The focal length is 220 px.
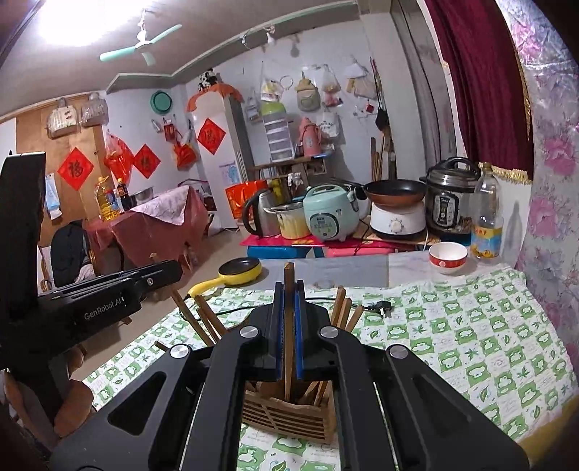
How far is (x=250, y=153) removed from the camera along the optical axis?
2519mm

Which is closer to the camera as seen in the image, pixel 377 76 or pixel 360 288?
pixel 360 288

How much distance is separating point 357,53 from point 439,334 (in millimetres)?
2442

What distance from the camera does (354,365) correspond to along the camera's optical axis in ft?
0.20

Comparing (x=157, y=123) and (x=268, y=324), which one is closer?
(x=268, y=324)

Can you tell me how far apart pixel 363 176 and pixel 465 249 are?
191.1cm

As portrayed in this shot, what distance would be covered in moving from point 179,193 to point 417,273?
1.78 m

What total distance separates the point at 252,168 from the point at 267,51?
1448 mm

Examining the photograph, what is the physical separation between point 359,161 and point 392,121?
583mm

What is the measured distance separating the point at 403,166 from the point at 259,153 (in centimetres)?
162.1

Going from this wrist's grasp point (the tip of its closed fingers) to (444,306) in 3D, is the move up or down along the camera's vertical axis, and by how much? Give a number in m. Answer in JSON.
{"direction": "down", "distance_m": 0.125}

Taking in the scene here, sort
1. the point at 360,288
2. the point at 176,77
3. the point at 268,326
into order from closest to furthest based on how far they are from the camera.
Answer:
the point at 268,326 → the point at 360,288 → the point at 176,77

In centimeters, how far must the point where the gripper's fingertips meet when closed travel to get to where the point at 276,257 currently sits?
87.1

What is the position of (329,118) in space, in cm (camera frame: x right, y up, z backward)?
(39.7, 114.9, -202.8)

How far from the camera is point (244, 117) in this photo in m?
2.37

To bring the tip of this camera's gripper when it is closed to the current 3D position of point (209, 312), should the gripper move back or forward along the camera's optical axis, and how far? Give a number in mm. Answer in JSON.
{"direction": "forward", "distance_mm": 114}

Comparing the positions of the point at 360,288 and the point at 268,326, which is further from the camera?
the point at 360,288

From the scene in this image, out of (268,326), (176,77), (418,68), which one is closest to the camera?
(268,326)

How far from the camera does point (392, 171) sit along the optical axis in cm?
197.1

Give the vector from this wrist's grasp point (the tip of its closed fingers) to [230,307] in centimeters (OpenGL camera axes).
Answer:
(-16.2, -16.7, -43.7)

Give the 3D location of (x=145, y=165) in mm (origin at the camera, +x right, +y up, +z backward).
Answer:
(-1754, 814, -2202)

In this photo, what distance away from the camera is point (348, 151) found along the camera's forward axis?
7.182 ft

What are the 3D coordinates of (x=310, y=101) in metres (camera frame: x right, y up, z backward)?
(0.216, 1.362, -2.030)

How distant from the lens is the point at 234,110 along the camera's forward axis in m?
2.21

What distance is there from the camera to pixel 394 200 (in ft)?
2.25

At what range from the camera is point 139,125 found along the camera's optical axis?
6.684 feet

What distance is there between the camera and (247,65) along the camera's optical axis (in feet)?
6.82
